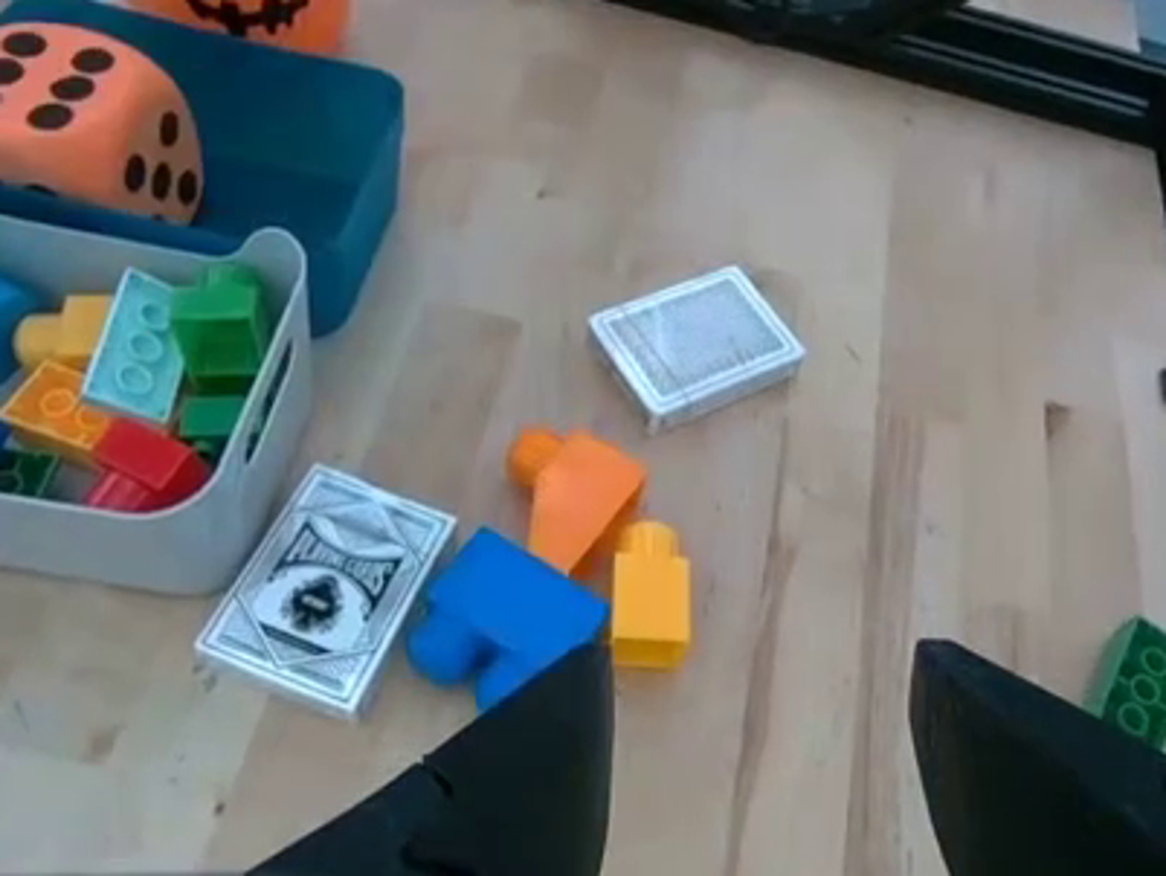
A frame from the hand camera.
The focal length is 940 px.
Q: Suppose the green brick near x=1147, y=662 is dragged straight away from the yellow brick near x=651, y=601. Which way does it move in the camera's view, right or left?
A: right
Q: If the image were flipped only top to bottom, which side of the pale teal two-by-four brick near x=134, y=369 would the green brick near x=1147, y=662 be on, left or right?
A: right
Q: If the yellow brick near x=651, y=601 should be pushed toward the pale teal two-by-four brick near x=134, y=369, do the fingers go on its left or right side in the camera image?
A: right
